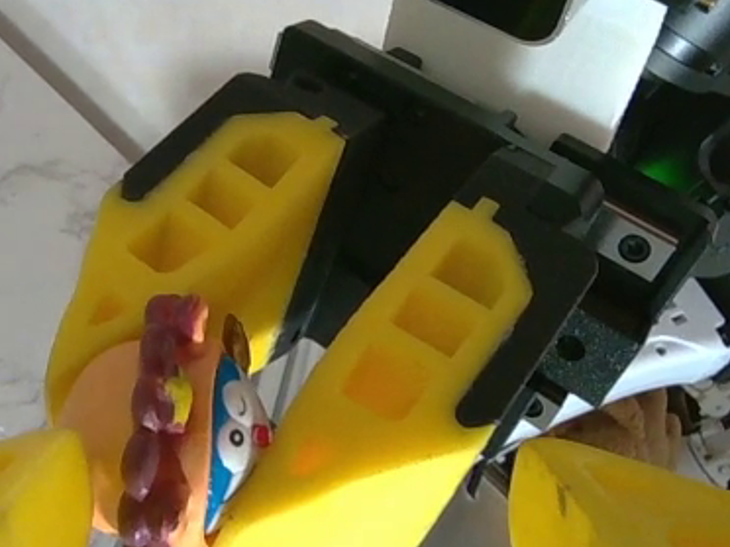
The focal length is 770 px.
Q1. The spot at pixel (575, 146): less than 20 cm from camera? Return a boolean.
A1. True

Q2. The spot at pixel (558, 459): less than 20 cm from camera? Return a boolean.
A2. True

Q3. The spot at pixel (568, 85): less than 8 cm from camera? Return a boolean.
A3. False

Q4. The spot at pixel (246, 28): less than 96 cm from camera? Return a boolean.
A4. True

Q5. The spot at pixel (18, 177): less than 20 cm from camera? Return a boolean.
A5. False

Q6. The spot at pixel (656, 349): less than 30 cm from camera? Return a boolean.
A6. False

